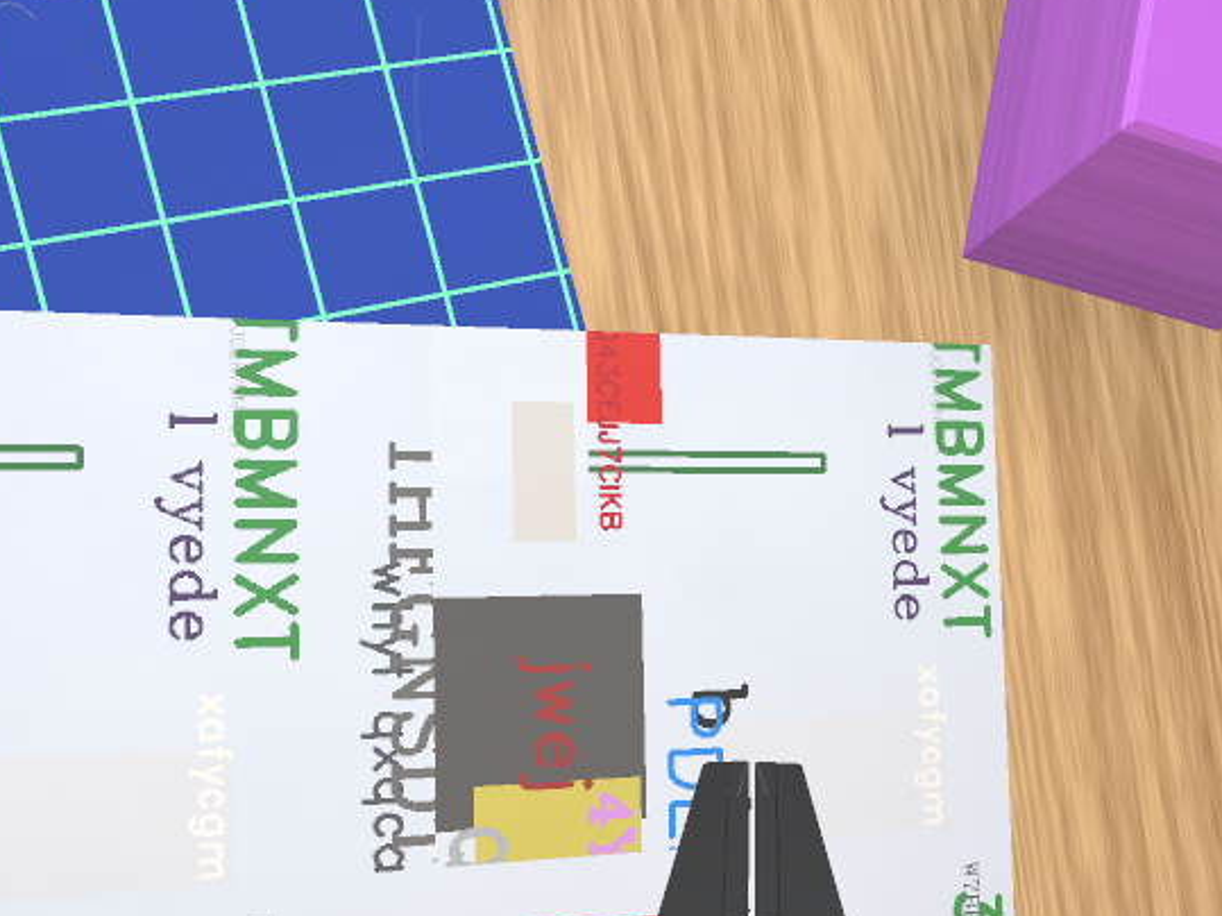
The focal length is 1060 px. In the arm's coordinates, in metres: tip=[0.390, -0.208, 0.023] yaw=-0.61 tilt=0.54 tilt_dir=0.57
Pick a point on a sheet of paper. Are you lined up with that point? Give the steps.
Sheet of paper: at (443, 728)
Where the gripper would land: (676, 729)
Gap right in the picture ≈ -0.039 m
Gap up in the picture ≈ 0.000 m
Picture right, in the arm's axes = (cos(yaw), sin(yaw)) = (cos(-0.61), sin(-0.61)) = (0.820, -0.573)
Picture up, in the arm's axes = (-sin(yaw), cos(yaw)) = (0.573, 0.820)
Move = gap right × picture right + gap up × picture up = -0.039 × (0.820, -0.573) + 0.000 × (0.573, 0.820) = (-0.032, 0.022) m
New position = tip + move = (0.390, -0.208) + (-0.032, 0.022) = (0.358, -0.186) m
Length of the move = √((-0.032)² + 0.022²) = 0.039 m
Lined up (within 0.02 m)? 0.039 ≥ 0.02, so no
